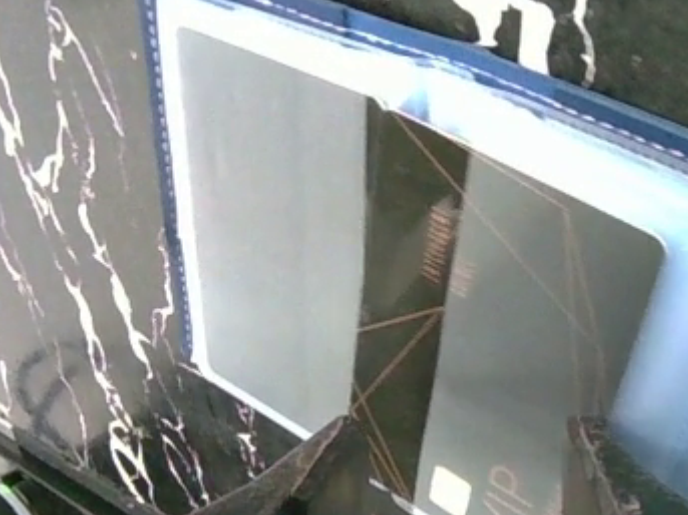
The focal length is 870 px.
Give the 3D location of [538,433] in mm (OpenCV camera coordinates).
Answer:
(35, 31, 151)

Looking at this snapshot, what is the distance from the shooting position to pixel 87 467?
0.377m

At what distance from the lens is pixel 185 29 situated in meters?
0.202

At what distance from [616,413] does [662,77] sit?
5.3cm

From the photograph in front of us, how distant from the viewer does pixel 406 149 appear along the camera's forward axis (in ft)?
0.516

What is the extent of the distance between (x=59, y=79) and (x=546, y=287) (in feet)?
0.575

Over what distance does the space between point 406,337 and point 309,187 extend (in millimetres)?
37

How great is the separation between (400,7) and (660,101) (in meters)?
0.053

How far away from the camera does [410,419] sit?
17.7cm

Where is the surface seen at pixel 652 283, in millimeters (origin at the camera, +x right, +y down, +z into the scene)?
(45, 4, 123)

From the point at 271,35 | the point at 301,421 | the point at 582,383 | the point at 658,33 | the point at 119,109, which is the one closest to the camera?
the point at 658,33

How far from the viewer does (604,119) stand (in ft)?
0.417

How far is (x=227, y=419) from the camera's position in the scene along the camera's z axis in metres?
0.263

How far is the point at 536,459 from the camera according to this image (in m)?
0.154

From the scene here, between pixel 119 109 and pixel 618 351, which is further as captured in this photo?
pixel 119 109

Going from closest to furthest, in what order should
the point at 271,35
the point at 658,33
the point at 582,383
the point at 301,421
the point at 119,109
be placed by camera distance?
1. the point at 658,33
2. the point at 582,383
3. the point at 271,35
4. the point at 301,421
5. the point at 119,109

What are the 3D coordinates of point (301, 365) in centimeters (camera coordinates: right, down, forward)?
(-0.9, 2.5, 20.1)

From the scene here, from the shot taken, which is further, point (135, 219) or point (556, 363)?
point (135, 219)

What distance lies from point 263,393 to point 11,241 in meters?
0.162

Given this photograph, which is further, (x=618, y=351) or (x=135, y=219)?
(x=135, y=219)

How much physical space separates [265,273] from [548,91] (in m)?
0.088

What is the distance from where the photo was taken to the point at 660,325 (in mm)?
124

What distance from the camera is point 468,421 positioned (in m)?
0.163
